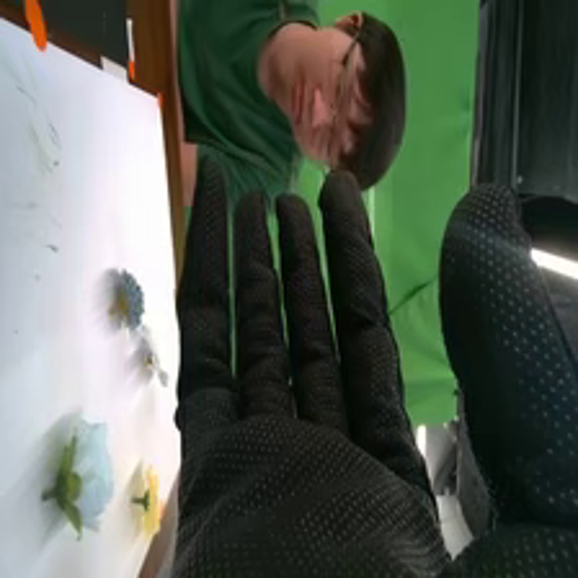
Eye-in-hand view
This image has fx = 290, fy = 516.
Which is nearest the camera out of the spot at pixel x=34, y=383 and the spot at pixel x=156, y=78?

the spot at pixel x=34, y=383

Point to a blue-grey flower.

x=125, y=300

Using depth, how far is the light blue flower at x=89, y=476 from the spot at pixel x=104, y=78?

204 mm

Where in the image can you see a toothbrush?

no toothbrush in this image

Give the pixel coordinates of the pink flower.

no pink flower visible

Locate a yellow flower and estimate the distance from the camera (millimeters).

x=150, y=501, 306 mm

